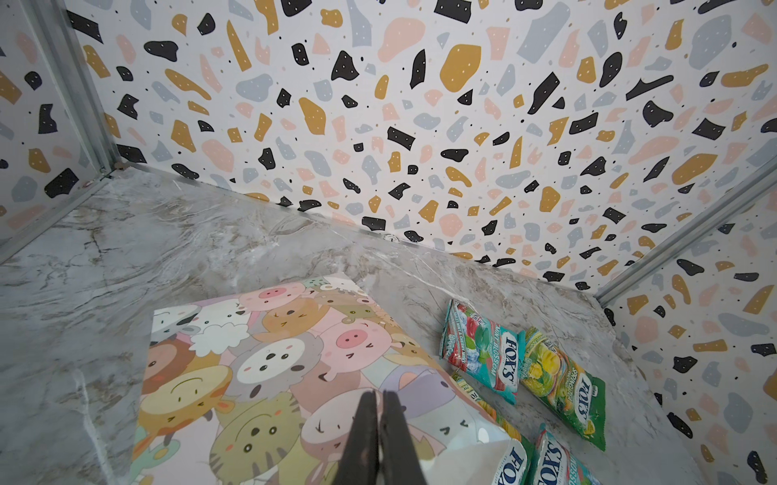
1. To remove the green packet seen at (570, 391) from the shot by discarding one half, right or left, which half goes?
right
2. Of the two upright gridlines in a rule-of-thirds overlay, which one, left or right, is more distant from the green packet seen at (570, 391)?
left
